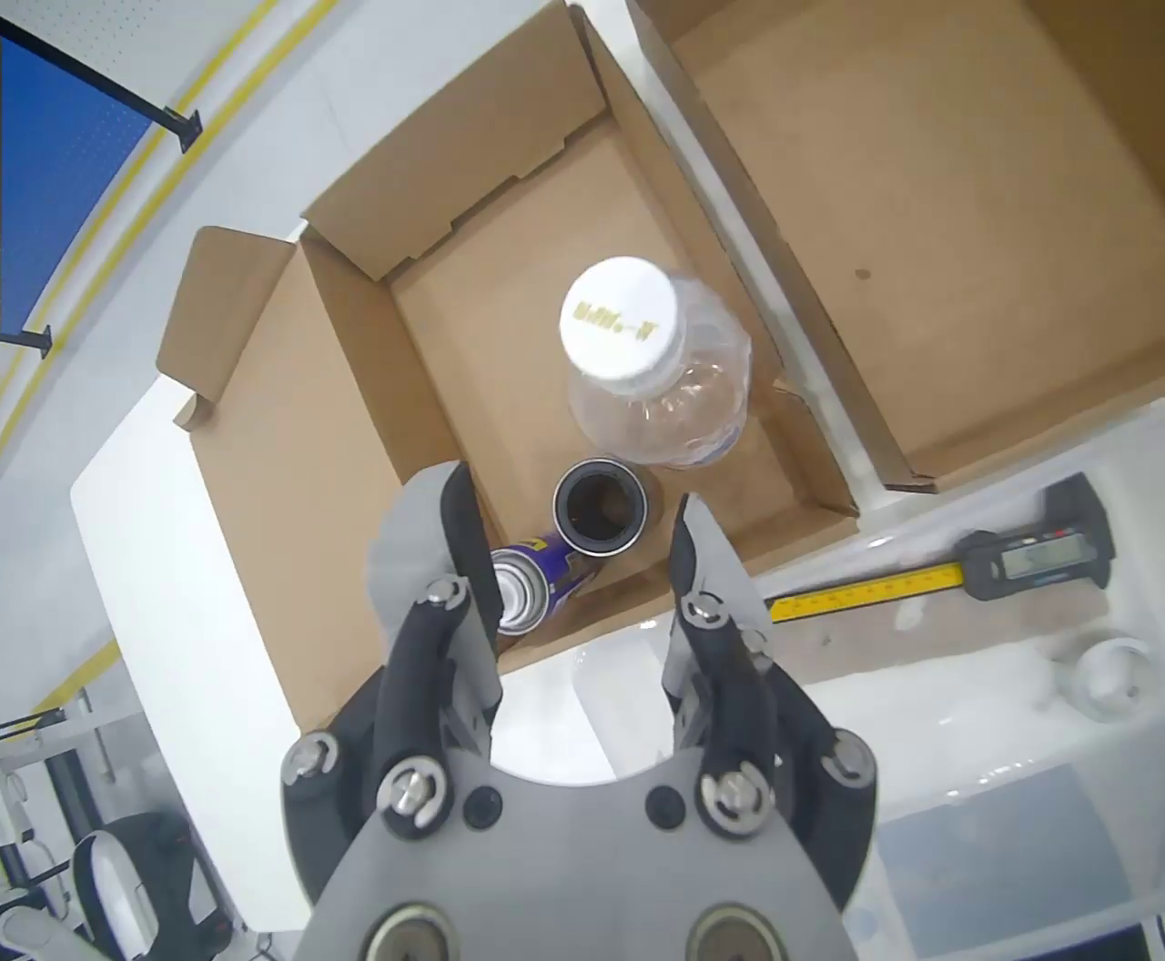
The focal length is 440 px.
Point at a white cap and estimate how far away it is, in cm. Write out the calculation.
Position in the image: (621, 328)
Endpoints: (560, 325), (681, 325)
Size in the image = 681 - 560 = 121 px
Real size ~ 2.9 cm
Distance from the camera = focal length * real size / size in the image = 440 * 2.9 / 121 = 10.5 cm
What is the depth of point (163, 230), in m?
1.69
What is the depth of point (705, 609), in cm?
9.4
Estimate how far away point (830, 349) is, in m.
0.21
